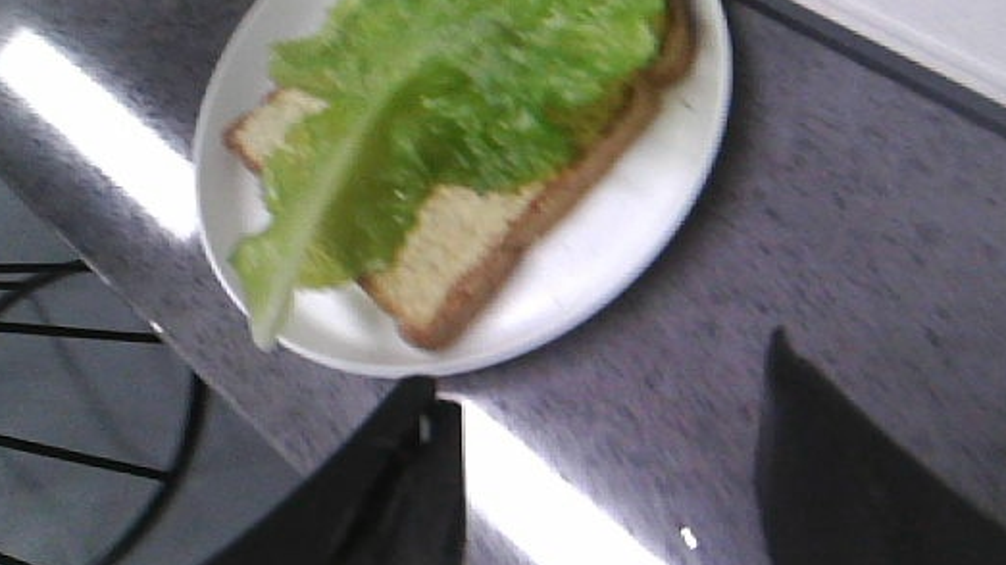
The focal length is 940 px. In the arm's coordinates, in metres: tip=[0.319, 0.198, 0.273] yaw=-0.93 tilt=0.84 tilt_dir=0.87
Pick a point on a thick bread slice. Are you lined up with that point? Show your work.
Thick bread slice: pixel (470, 237)
Going straight down, the gripper lands at: (754, 546)
Gap right in the picture ≈ -0.073 m
Gap up in the picture ≈ 0.086 m
Picture right, in the arm's axes = (cos(yaw), sin(yaw)) = (cos(-0.93), sin(-0.93)) = (0.598, -0.802)
Picture up, in the arm's axes = (-sin(yaw), cos(yaw)) = (0.802, 0.598)
Move = gap right × picture right + gap up × picture up = -0.073 × (0.598, -0.802) + 0.086 × (0.802, 0.598) = (0.025, 0.110) m
Goal = tip + move = (0.319, 0.198) + (0.025, 0.110) = (0.344, 0.308) m
Length of the move = √(0.025² + 0.110²) = 0.113 m
Lined up (within 0.02 m)? 0.113 ≥ 0.02, so no
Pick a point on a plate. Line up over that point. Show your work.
Plate: pixel (628, 218)
Going straight down, the gripper lands at: (754, 546)
Gap right in the picture ≈ -0.029 m
Gap up in the picture ≈ 0.094 m
Picture right, in the arm's axes = (cos(yaw), sin(yaw)) = (cos(-0.93), sin(-0.93)) = (0.598, -0.802)
Picture up, in the arm's axes = (-sin(yaw), cos(yaw)) = (0.802, 0.598)
Move = gap right × picture right + gap up × picture up = -0.029 × (0.598, -0.802) + 0.094 × (0.802, 0.598) = (0.058, 0.079) m
Goal = tip + move = (0.319, 0.198) + (0.058, 0.079) = (0.377, 0.277) m
Length of the move = √(0.058² + 0.079²) = 0.098 m
Lined up before moving (within 0.02 m)? 0.098 ≥ 0.02, so no
